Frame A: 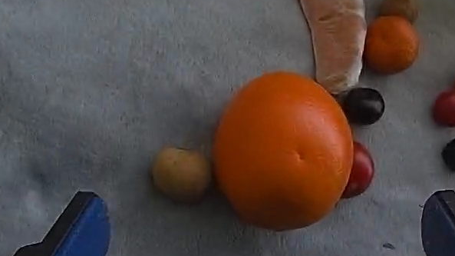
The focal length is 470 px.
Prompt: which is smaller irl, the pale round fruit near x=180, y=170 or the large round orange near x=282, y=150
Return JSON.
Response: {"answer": "pale round fruit"}

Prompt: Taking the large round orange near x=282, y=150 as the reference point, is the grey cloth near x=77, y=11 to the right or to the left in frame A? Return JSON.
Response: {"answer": "left"}

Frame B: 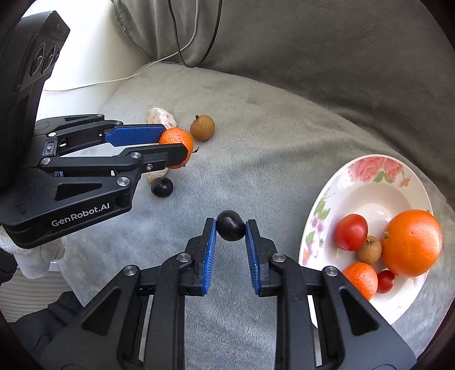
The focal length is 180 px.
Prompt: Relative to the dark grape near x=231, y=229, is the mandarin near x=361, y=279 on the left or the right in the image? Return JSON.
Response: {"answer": "right"}

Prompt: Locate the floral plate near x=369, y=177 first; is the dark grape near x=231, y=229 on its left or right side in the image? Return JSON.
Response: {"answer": "left"}

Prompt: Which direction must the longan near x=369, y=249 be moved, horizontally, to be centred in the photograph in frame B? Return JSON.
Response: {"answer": "left"}

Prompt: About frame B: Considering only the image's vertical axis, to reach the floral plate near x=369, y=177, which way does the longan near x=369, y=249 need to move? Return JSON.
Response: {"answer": "up"}

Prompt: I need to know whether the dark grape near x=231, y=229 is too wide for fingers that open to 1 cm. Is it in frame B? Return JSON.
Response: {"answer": true}

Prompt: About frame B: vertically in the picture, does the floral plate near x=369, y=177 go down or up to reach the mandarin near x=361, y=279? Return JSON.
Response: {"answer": "down"}

